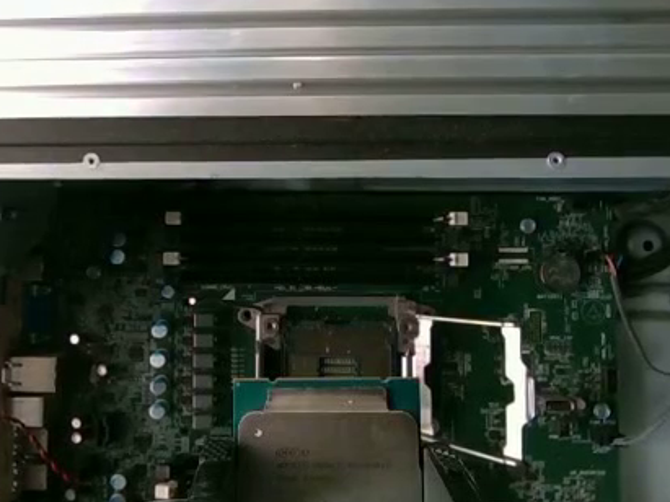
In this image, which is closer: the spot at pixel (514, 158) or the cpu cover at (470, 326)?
the spot at pixel (514, 158)
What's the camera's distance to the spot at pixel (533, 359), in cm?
34.4 cm
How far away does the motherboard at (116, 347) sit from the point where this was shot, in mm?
334 mm
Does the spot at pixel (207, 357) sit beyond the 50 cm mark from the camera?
nope
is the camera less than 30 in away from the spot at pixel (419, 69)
yep
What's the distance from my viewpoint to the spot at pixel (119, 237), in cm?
33.4 cm
